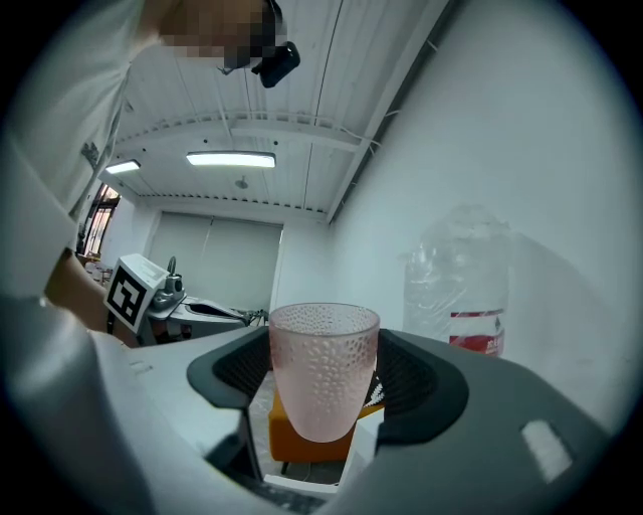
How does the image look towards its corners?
The corners are dark, as the wide-angle lens leaves a black border around the view.

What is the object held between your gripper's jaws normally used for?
It is a cup, normally used for holding drinks.

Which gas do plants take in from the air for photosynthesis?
Carbon dioxide

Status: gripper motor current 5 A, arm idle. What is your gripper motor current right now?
5 A

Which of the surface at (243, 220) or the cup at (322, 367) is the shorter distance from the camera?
the cup at (322, 367)

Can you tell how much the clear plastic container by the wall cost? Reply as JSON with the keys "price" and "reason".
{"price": null, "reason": "The photo does not show what it cost, so I can't tell."}

